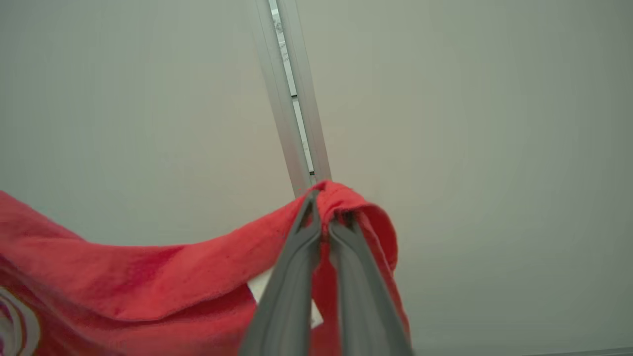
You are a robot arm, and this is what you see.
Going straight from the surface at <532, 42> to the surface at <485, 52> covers 7.3cm.
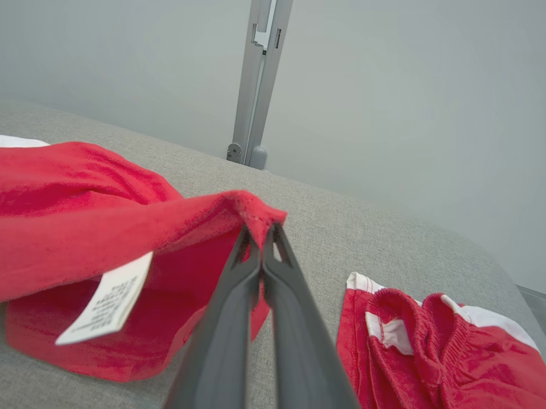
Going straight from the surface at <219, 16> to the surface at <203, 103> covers 18.5cm.
